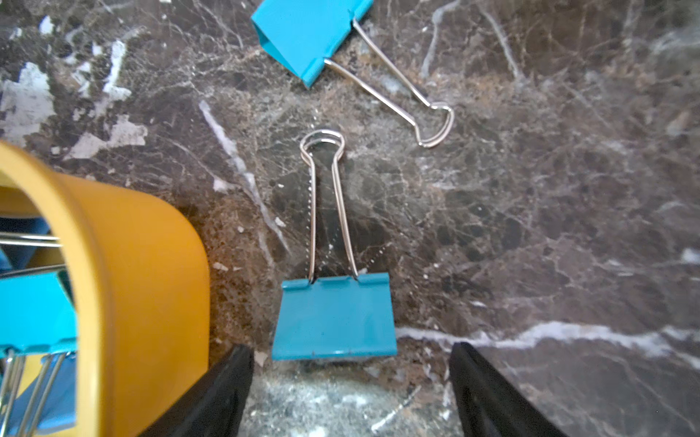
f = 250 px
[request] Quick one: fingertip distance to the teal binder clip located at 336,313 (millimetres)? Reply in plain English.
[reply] Distance is 17 mm.
